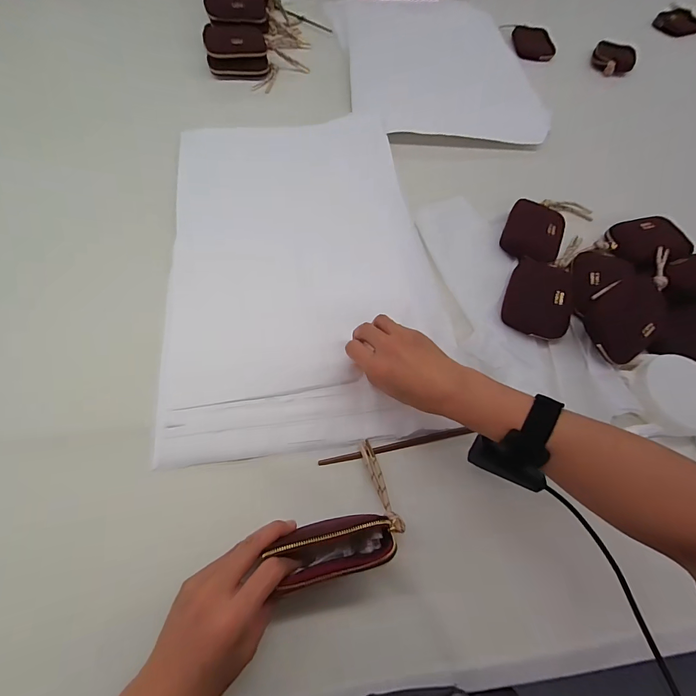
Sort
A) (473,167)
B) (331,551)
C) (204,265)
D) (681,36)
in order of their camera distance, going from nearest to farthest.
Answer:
(331,551), (204,265), (473,167), (681,36)

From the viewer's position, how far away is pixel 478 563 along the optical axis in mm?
382

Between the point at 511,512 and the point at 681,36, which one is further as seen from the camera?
the point at 681,36

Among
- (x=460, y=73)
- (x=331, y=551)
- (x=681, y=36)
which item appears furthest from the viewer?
(x=681, y=36)

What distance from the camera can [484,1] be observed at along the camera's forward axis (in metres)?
0.99

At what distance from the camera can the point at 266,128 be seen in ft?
2.09

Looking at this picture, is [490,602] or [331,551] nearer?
[331,551]

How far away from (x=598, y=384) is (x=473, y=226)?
27.9 centimetres

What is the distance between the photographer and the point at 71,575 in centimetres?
42.6

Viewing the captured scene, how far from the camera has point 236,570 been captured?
0.28 metres

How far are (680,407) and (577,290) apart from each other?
180 millimetres

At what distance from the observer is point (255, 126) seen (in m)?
0.64

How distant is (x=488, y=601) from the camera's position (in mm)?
369

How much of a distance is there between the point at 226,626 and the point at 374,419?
233 millimetres

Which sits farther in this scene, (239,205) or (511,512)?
(239,205)

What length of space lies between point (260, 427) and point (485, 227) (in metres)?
0.45

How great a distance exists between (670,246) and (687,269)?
5.4 centimetres

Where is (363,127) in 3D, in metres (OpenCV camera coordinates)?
(0.026, -0.403, 0.646)

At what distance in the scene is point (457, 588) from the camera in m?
0.38

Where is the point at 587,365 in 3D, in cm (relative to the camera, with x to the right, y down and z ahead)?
(30.1, 2.1, 47.3)

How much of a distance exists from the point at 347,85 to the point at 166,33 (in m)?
0.52

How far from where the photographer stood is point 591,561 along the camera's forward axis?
36.8cm

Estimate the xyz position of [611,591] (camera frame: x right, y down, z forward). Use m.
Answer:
(0.246, 0.228, 0.359)
